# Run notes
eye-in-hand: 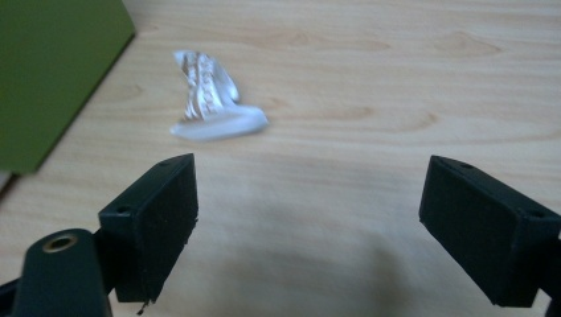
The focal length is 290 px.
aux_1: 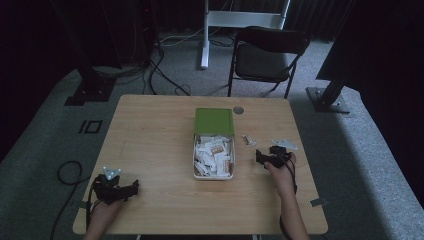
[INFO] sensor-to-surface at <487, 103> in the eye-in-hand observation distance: 155 millimeters
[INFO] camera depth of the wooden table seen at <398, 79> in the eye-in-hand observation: 168 millimeters
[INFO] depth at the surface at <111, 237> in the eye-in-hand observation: 62 millimeters
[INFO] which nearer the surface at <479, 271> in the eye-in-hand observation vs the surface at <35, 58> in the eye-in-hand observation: The surface at <479, 271> in the eye-in-hand observation
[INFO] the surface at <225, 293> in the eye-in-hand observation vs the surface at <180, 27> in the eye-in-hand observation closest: The surface at <225, 293> in the eye-in-hand observation
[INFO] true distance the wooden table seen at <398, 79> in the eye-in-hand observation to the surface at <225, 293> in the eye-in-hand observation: 146 millimeters
